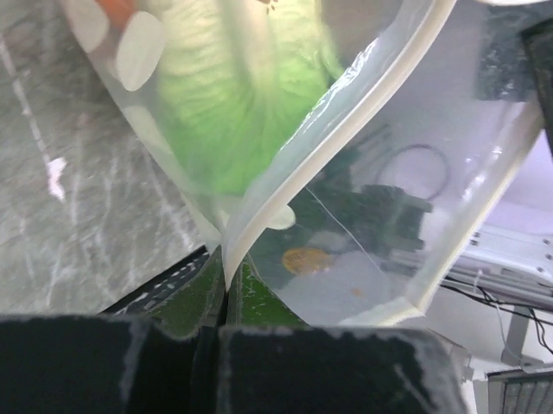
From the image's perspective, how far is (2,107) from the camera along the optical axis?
0.742 feet

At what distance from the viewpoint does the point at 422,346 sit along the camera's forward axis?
0.033 meters

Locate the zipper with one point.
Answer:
(333, 129)

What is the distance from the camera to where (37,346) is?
1.21 inches

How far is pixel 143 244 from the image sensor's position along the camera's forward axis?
33.2 centimetres

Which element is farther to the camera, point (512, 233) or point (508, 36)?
point (512, 233)

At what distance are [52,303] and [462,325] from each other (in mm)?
818

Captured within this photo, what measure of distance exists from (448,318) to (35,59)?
0.884 meters

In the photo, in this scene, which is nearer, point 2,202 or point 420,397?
point 420,397

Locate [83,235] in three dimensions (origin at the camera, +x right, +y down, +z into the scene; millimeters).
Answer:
(-153, 23, 284)

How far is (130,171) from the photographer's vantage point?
30.9 centimetres

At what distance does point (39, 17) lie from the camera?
0.235 m

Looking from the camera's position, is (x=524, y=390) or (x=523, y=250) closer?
(x=523, y=250)

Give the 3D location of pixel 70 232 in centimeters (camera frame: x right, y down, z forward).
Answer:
(-15.9, 2.0, 27.5)

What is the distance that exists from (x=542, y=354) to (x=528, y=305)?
0.361ft

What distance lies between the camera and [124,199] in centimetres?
30.8

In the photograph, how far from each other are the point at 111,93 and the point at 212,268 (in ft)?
0.755

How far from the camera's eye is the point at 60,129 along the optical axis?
25.7cm
